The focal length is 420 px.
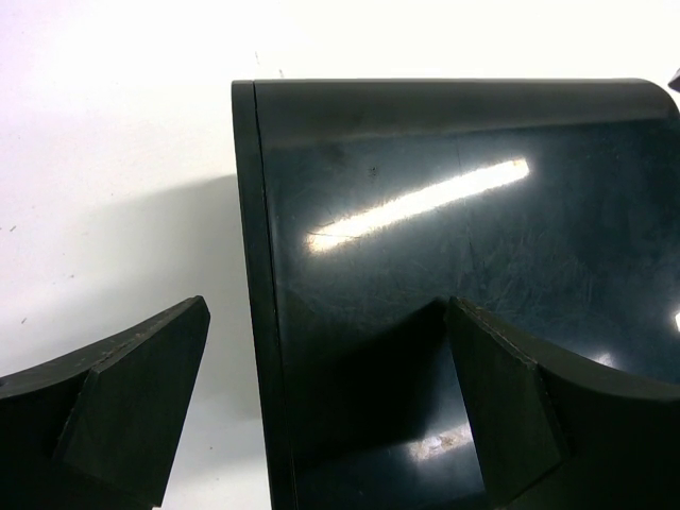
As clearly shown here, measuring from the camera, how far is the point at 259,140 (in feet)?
0.449

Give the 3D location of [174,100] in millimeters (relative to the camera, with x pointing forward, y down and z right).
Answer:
(302, -113, -124)

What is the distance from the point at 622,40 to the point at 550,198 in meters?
0.332

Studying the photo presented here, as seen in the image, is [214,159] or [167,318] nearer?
[167,318]

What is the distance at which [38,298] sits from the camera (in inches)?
11.10

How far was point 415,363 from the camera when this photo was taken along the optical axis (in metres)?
0.146

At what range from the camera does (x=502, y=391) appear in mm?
102

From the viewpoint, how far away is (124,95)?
296mm

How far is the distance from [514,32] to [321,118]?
30.4cm

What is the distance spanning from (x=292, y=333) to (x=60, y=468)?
0.242 ft

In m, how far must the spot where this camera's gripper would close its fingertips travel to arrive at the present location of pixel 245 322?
0.175

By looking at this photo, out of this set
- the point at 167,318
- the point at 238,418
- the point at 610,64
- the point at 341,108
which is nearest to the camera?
the point at 167,318

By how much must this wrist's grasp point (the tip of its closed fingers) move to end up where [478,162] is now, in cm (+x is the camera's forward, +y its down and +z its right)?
(0.4, -5.3, 5.6)

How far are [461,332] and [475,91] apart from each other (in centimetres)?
9.2

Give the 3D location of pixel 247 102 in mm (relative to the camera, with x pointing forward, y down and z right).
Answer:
(138, -51, -32)

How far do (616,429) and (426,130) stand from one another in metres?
0.114

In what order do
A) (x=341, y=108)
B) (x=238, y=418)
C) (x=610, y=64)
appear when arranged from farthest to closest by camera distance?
1. (x=610, y=64)
2. (x=238, y=418)
3. (x=341, y=108)

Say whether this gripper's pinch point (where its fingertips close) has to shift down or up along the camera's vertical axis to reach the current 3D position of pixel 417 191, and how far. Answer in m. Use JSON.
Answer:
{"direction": "up", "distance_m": 0.041}

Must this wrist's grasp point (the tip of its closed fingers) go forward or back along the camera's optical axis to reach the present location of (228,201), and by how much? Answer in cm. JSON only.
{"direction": "forward", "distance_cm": 15.9}

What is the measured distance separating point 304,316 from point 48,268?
0.240 meters

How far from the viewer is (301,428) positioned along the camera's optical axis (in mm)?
136

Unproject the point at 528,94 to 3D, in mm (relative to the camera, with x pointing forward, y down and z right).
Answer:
(163, -64, 73)

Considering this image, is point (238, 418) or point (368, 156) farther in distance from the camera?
point (238, 418)

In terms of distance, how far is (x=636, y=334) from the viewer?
16.7 centimetres

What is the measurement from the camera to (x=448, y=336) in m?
0.150

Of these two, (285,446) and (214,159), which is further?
(214,159)

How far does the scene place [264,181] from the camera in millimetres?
137
